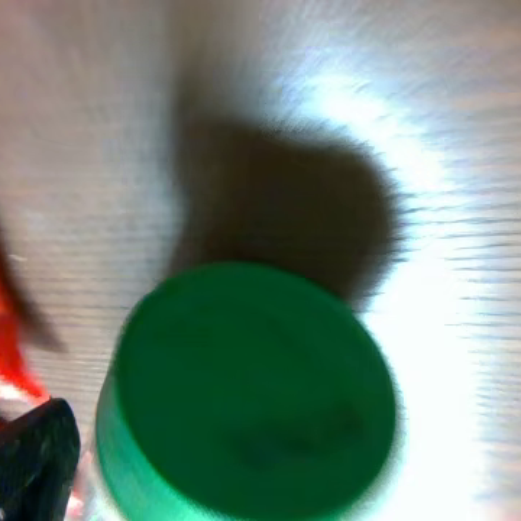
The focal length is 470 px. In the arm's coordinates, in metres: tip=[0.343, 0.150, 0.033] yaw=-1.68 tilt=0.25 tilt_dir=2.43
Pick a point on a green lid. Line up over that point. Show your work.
Green lid: pixel (245, 413)
Spot straight below the gripper: (300, 430)
Error right in the picture ≈ -0.010 m
Error up in the picture ≈ 0.007 m
Picture right, in the arm's axes = (cos(yaw), sin(yaw)) = (cos(-1.68), sin(-1.68)) = (-0.109, -0.994)
Picture up, in the arm's axes = (-sin(yaw), cos(yaw)) = (0.994, -0.109)
Move = error right * picture right + error up * picture up = -0.010 * (-0.109, -0.994) + 0.007 * (0.994, -0.109) = (0.008, 0.009) m
Goal = tip + move = (0.343, 0.150) + (0.008, 0.009) = (0.351, 0.159) m
Length of the move = sqrt(0.008^2 + 0.009^2) = 0.012 m
Lined up already (within 0.02 m)? 0.012 < 0.02, so yes
